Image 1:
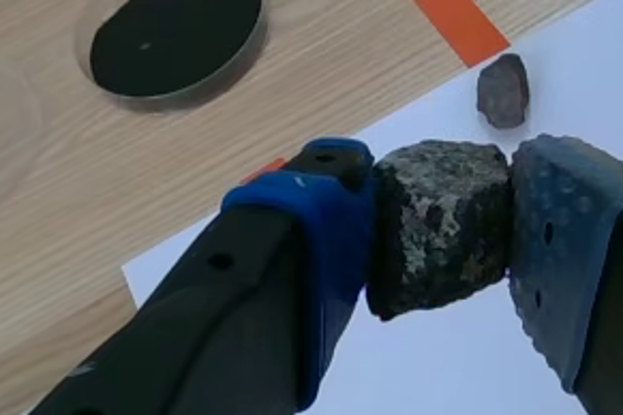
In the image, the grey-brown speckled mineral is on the right.
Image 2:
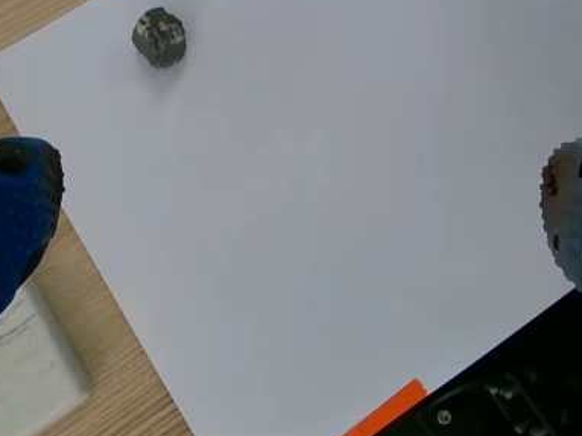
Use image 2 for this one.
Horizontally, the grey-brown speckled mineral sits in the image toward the left.
